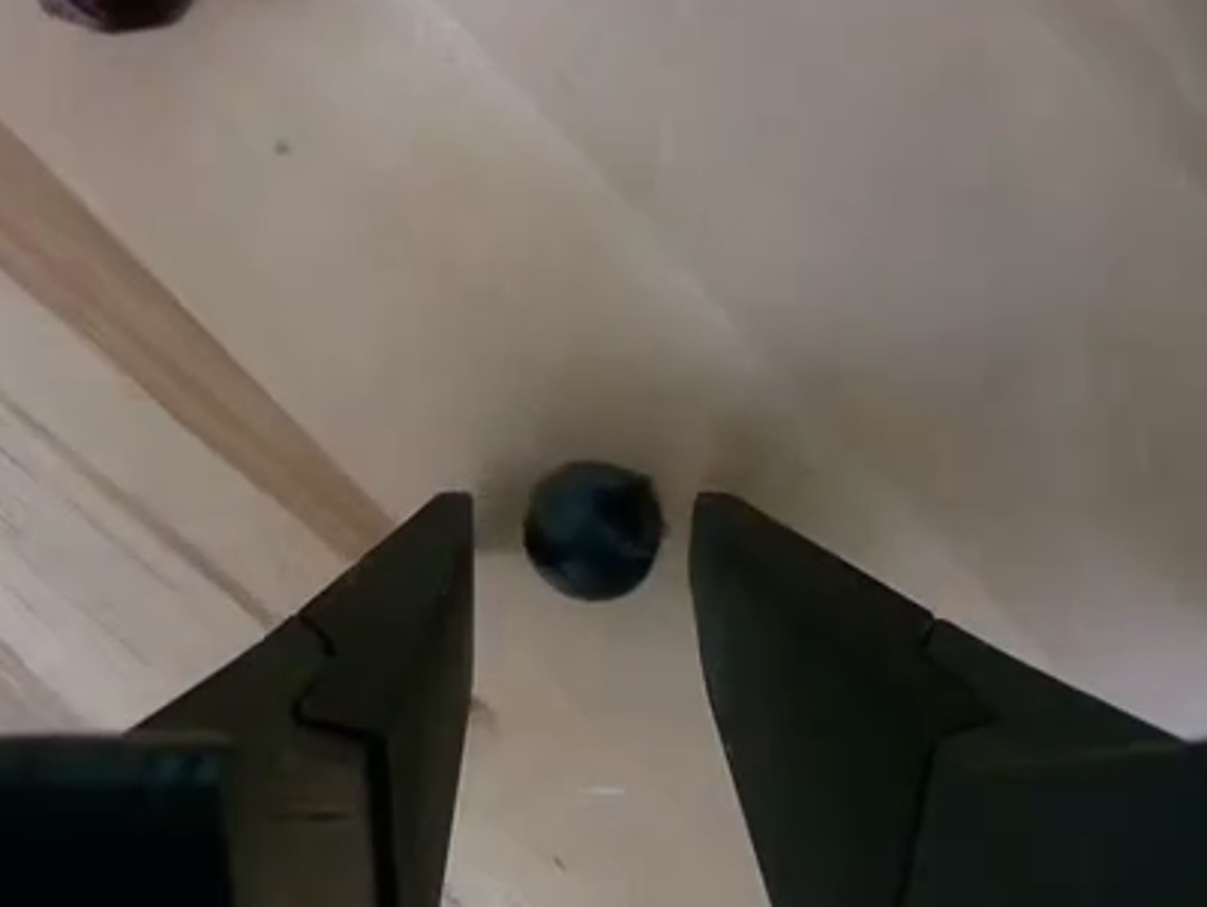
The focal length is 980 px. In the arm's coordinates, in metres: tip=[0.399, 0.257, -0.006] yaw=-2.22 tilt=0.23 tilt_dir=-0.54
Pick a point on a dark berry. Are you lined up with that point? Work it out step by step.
Dark berry: at (595, 521)
Going straight down, the gripper lands at: (600, 544)
Error right in the picture ≈ 0.000 m
Error up in the picture ≈ 0.004 m
Picture right, in the arm's axes = (cos(yaw), sin(yaw)) = (cos(-2.22), sin(-2.22)) = (-0.605, -0.797)
Picture up, in the arm's axes = (-sin(yaw), cos(yaw)) = (0.797, -0.605)
Move = error right × picture right + error up × picture up = 0.000 × (-0.605, -0.797) + 0.004 × (0.797, -0.605) = (0.003, -0.002) m
Goal = tip + move = (0.399, 0.257) + (0.003, -0.002) = (0.402, 0.255) m
Distance to move = √(0.003² + (-0.002)²) = 0.004 m
Lined up (within 0.02 m)? 0.004 < 0.02, so yes
